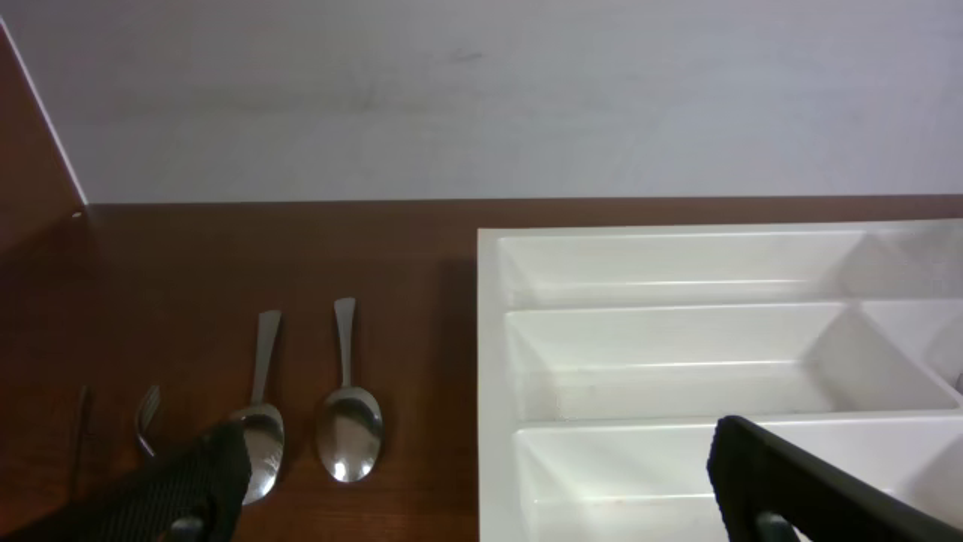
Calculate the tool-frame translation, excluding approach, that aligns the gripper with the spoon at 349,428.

The sideways and vertical offset from the gripper's axis to the spoon at 349,428 is 81 millimeters to the left and 144 millimeters down.

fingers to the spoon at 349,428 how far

Measured at the fingertips, my distance to the spoon at 349,428 is 226 millimeters.

